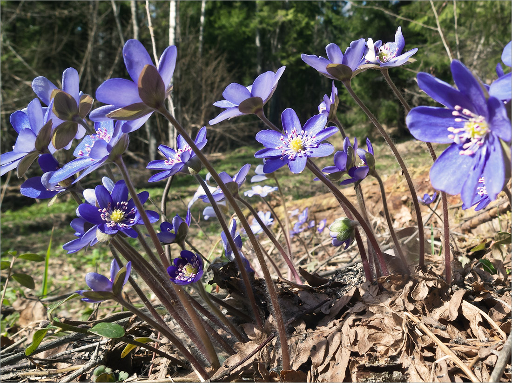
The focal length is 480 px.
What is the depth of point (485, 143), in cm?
11.5
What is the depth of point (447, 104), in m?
0.117
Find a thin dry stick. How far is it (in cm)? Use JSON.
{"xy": [444, 348], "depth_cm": 15.0}
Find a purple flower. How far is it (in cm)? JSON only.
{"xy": [136, 89], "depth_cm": 13.0}
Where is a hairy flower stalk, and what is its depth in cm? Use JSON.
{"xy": [250, 235], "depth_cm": 14.5}
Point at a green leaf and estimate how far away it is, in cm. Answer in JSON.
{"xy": [108, 330], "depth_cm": 15.7}
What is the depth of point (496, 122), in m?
0.110
